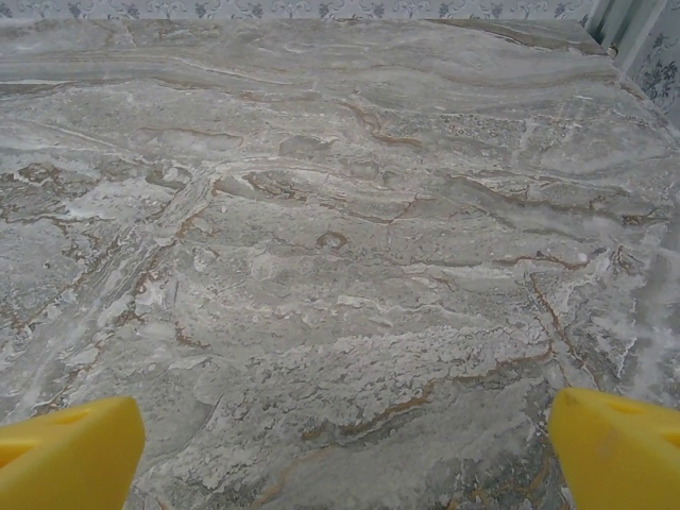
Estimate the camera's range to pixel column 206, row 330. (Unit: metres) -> 0.176
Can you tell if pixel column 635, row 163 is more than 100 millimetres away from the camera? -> yes
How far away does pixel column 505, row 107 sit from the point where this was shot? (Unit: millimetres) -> 287
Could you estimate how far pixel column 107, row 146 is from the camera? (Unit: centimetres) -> 25.3
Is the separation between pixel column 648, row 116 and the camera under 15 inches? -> yes
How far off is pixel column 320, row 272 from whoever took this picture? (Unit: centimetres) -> 19.6
